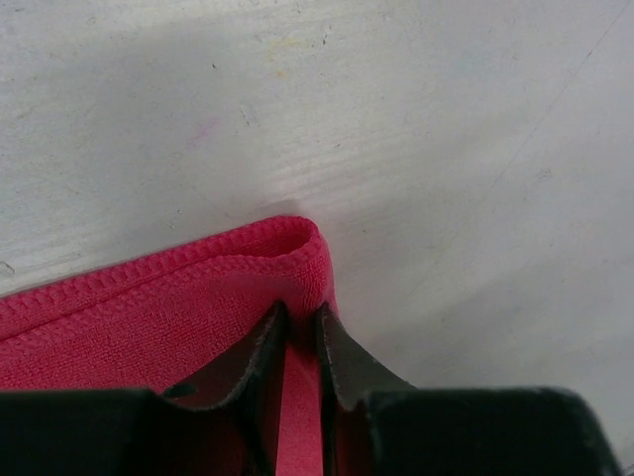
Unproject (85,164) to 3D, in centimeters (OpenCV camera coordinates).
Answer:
(-7.2, -2.3, 11.6)

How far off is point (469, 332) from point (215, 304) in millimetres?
130

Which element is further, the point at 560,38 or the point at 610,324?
the point at 610,324

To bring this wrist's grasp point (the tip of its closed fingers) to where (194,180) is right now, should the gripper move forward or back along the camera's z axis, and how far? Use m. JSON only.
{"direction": "back", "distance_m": 0.021}

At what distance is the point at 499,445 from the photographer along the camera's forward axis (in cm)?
3.1

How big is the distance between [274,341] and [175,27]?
93mm

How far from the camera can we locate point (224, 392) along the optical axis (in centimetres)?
6.8

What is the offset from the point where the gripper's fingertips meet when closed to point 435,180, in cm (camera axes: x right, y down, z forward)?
(5.3, -4.9, 0.8)

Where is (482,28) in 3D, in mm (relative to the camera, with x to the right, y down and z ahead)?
(57, -76, 137)

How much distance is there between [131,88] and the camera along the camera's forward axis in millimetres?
112

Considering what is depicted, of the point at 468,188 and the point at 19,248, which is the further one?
the point at 468,188

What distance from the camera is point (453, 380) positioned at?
20.9 cm

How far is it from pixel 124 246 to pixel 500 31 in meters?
0.154

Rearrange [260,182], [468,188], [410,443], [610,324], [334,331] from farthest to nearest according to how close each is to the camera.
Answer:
[610,324]
[468,188]
[260,182]
[334,331]
[410,443]

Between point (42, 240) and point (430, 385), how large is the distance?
0.185 metres

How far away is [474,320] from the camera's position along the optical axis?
0.195m

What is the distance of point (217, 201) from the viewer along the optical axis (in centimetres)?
13.3

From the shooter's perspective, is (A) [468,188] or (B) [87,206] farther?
(A) [468,188]

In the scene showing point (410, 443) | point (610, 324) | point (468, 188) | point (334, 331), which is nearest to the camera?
point (410, 443)

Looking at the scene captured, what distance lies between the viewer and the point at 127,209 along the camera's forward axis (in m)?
0.124

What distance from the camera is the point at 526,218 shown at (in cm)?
17.9

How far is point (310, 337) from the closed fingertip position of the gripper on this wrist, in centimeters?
1.4

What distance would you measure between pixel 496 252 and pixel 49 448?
0.184 metres

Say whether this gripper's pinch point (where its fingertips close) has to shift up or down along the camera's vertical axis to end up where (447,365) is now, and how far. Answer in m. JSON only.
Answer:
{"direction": "down", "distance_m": 0.041}

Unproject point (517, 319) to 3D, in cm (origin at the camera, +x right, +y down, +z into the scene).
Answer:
(10.4, 4.2, 20.5)

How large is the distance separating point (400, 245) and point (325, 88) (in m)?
0.071

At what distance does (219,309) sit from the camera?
0.468ft
